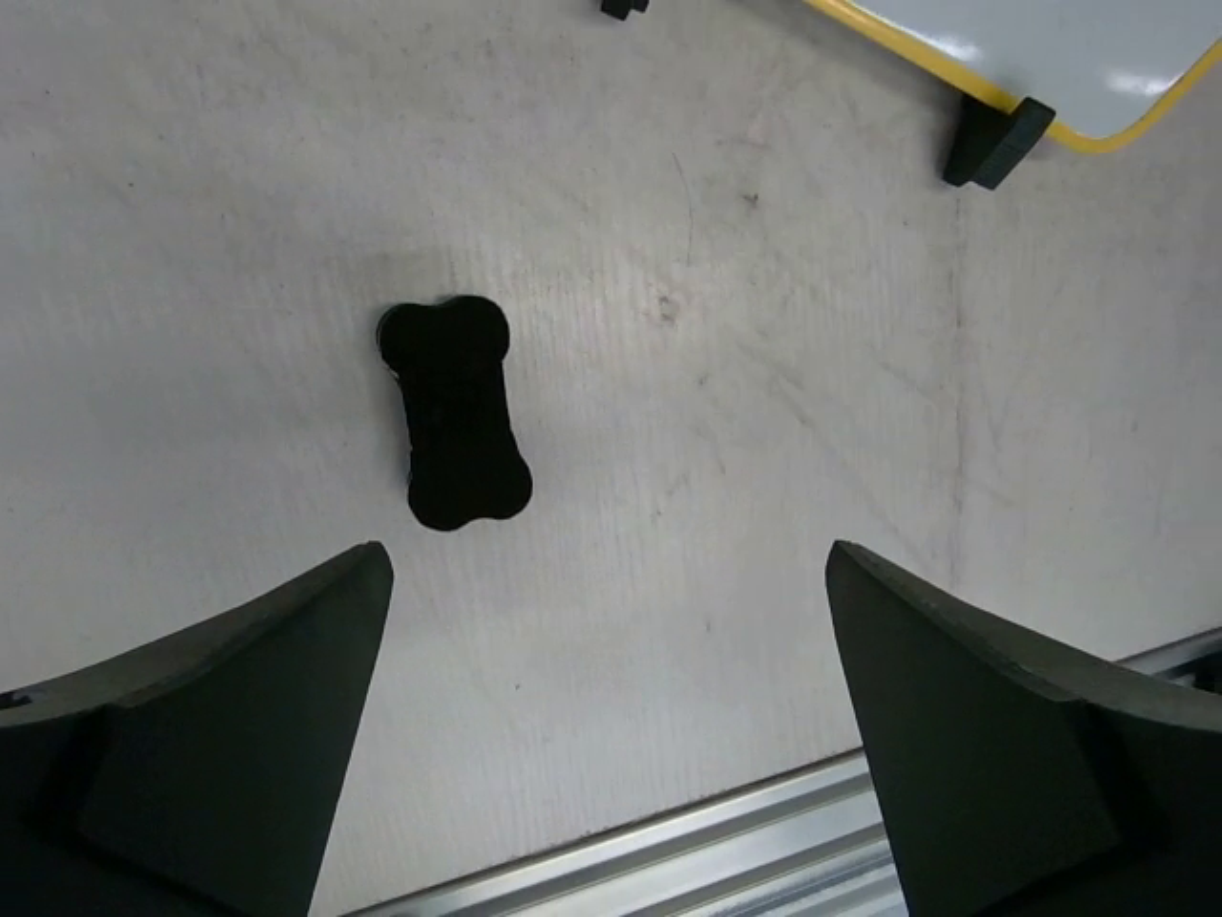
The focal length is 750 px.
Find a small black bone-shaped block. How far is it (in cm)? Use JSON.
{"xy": [457, 415], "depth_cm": 23.1}
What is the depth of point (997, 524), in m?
0.34
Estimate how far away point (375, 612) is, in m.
0.14
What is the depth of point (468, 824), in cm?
28.4
